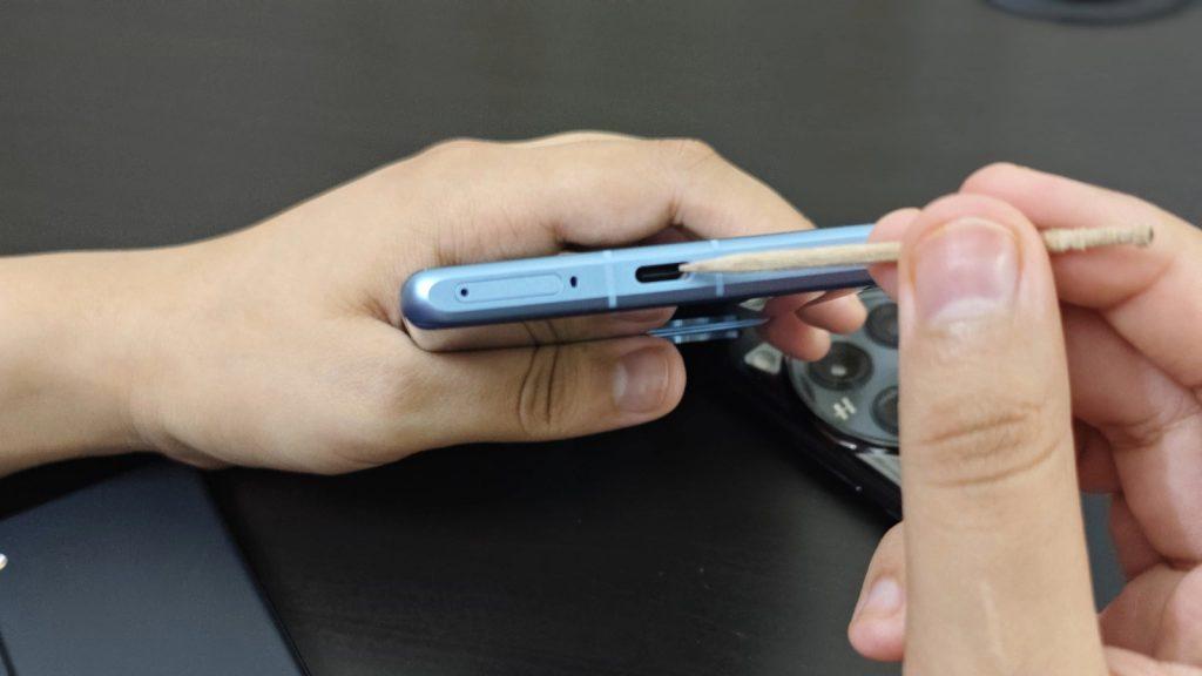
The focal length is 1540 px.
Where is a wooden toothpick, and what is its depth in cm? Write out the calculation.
Location: (893, 250)
Edges: (681, 269), (1149, 232)
Size in pixels = √((1149 − 681)² + (269 − 232)²) = 469 px
Actual size ≈ 6.1 cm
Depth = focal length × actual size / size in pixels = 1540 × 6.1 / 469 = 20.0 cm
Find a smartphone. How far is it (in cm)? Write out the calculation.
Location: (616, 279)
Edges: (400, 301), (865, 240)
Size in pixels = √((865 − 400)² + (301 − 240)²) = 469 px
Actual size ≈ 6.6 cm
Depth = focal length × actual size / size in pixels = 1540 × 6.6 / 469 = 21.7 cm
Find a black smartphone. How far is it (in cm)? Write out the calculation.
Location: (836, 399)
Edges: (754, 332), (900, 515)
Size in pixels = √((900 − 754)² + (515 − 332)²) = 234 px
Actual size ≈ 4.3 cm
Depth = focal length × actual size / size in pixels = 1540 × 4.3 / 234 = 28.3 cm
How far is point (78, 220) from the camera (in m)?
0.33
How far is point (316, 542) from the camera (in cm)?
26.4
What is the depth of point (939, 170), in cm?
33.6
